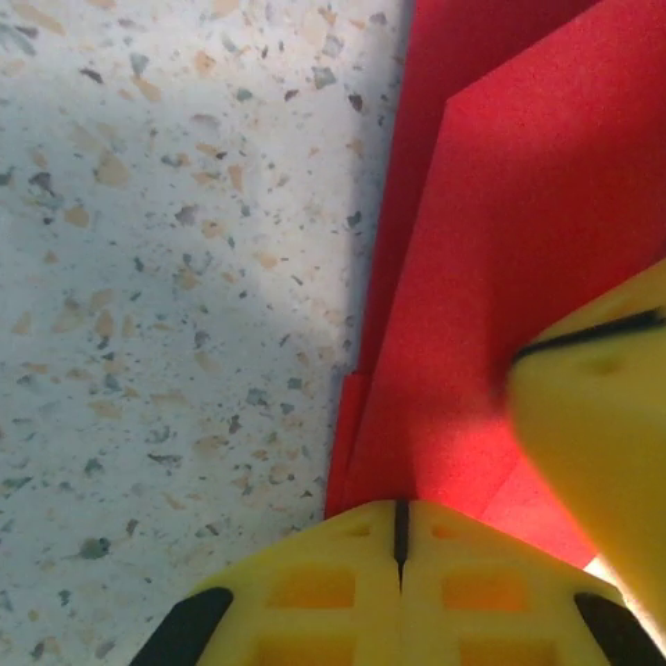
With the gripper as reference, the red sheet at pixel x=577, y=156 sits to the right.
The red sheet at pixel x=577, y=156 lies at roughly 8 cm from the camera.
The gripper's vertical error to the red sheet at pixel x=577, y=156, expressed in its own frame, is 6 cm up.
